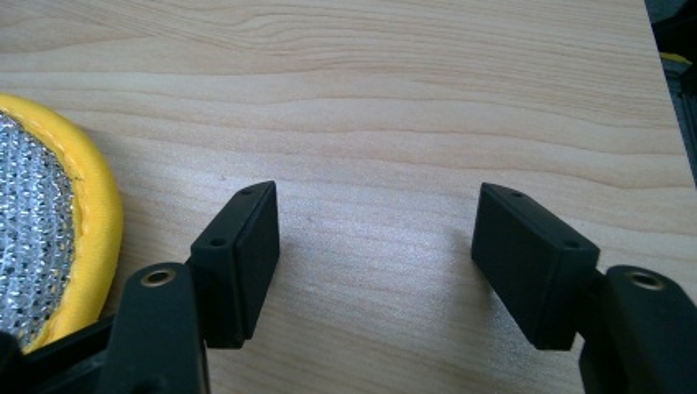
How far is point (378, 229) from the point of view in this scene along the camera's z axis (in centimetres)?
11.2

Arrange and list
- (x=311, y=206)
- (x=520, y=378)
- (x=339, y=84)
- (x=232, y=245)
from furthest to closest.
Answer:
(x=339, y=84)
(x=311, y=206)
(x=520, y=378)
(x=232, y=245)

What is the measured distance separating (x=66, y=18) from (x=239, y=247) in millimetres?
168

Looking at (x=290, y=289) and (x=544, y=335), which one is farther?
(x=290, y=289)

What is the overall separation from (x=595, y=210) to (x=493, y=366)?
0.062 meters

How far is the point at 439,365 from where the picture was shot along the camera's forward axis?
0.093 meters

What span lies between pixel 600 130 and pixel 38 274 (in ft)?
0.582

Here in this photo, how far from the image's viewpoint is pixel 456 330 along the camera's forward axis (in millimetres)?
97

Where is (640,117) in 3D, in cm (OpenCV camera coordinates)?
(11.1, -3.0, 13.4)

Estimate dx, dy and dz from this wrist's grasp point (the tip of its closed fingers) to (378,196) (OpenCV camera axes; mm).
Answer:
(1, -7, 5)

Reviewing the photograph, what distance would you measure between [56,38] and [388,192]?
0.522ft

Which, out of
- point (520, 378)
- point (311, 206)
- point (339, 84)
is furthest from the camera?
point (339, 84)

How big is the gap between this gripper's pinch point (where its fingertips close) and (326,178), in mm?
22

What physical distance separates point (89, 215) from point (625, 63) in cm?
20.0

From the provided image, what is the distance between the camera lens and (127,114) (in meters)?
0.133

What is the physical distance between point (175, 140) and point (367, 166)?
6.9 centimetres

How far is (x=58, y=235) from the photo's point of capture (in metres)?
0.087

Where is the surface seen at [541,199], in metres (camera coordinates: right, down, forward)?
(0.064, 0.001, 0.117)

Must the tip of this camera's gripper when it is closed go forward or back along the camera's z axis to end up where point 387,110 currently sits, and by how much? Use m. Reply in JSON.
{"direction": "forward", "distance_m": 0.022}

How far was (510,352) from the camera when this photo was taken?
0.311 feet

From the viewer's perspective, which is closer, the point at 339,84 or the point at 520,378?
the point at 520,378

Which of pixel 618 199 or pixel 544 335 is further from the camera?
pixel 618 199

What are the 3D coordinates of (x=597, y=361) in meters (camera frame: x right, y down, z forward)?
(0.043, 0.029, 0.061)

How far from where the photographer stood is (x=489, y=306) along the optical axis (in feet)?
0.329

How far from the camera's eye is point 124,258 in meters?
0.106

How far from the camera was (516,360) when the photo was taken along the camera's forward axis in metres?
0.094

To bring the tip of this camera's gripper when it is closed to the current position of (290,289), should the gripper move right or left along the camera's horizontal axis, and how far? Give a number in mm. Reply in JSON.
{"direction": "left", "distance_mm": 25}
